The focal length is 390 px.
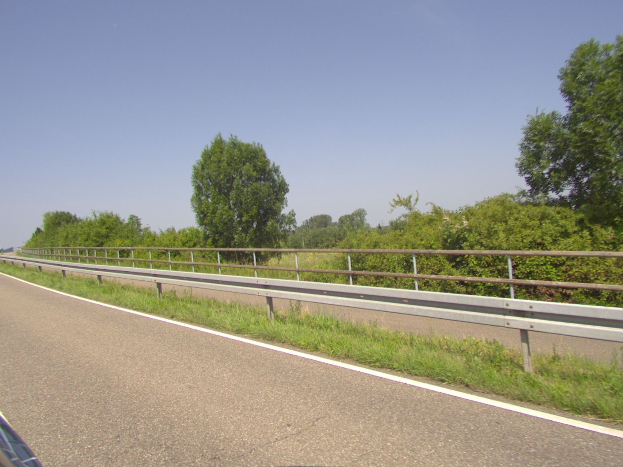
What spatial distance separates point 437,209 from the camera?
11160mm

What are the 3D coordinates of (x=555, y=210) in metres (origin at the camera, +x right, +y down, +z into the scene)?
(5.22, -0.48, 8.41)

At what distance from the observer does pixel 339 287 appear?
11.6 m

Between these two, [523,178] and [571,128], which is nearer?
[571,128]

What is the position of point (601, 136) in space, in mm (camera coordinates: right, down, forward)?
(5574, -1814, 7574)

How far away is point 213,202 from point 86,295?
729cm

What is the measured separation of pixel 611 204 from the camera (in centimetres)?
800

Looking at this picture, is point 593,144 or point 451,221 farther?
point 451,221

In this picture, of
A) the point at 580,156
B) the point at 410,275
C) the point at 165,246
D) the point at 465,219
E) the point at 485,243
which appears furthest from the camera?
the point at 165,246

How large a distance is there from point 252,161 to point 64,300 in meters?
9.42

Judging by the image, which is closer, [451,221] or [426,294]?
[426,294]

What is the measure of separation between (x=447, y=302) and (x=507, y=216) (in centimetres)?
236

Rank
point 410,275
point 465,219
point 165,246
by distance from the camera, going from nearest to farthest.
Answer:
point 465,219 → point 410,275 → point 165,246

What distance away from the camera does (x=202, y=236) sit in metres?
19.0

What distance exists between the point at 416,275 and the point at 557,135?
15.8ft

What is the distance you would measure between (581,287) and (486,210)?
371cm

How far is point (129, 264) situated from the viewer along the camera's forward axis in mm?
19865

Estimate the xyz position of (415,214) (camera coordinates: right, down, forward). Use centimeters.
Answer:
(300, -55, 1125)

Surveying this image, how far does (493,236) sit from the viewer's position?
29.1ft

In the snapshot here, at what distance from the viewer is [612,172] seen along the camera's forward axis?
8.11m

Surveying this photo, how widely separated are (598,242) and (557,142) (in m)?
2.38

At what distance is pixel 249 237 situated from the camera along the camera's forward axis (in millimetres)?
17271

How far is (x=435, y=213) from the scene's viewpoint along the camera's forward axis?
462 inches
